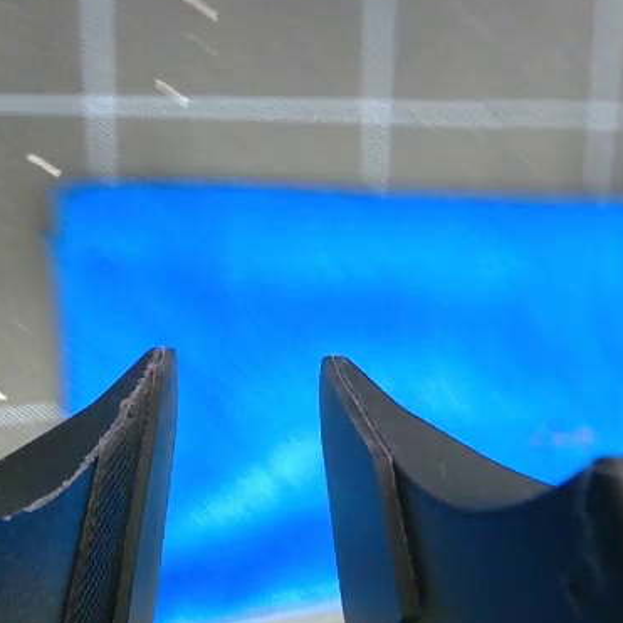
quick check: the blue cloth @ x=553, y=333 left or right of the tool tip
Right, I think.
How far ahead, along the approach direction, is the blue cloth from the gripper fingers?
I'd say 3.4 inches.
